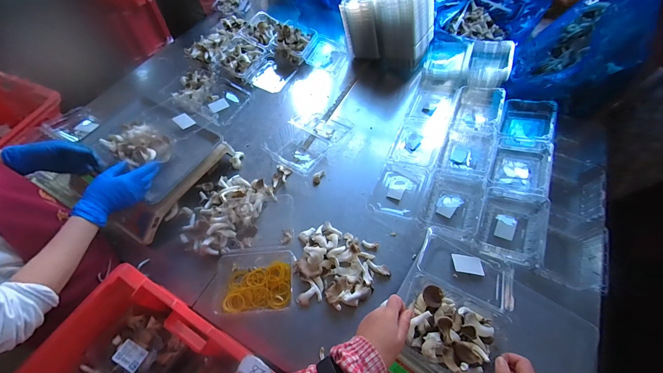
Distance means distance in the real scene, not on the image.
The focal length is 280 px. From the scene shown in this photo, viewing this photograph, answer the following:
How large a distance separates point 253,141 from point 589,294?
3.067 ft

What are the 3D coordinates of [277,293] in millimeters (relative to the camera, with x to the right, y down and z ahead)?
(-122, 242, 638)

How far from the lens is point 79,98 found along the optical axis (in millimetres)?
1818

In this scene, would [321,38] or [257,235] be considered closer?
[257,235]

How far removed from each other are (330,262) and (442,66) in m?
0.785

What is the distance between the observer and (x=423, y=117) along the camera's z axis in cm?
90.5

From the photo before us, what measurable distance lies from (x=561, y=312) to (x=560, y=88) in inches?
25.16

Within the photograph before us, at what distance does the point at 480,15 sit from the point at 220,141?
3.604 ft

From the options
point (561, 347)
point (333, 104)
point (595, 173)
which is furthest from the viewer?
point (333, 104)

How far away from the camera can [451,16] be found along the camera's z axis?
1.099 metres

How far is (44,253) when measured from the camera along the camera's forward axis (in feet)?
1.638

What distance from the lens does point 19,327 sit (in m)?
0.429

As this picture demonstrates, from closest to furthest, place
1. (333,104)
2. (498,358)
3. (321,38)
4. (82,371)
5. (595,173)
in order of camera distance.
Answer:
1. (498,358)
2. (82,371)
3. (595,173)
4. (333,104)
5. (321,38)

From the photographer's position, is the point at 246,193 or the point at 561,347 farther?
the point at 246,193

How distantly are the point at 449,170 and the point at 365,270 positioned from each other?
0.361 m

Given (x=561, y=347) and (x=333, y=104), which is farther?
(x=333, y=104)

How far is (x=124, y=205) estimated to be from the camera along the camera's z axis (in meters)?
0.597

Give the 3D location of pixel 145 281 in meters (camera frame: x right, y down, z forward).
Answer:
(-0.386, 0.197, 0.584)

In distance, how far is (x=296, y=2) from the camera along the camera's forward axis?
128.7 centimetres

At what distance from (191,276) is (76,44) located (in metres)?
1.878

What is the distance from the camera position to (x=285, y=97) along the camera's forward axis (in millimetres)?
1003

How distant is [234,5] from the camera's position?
1.245 meters

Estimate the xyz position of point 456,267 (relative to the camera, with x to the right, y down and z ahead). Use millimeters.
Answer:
(251, 163, 566)
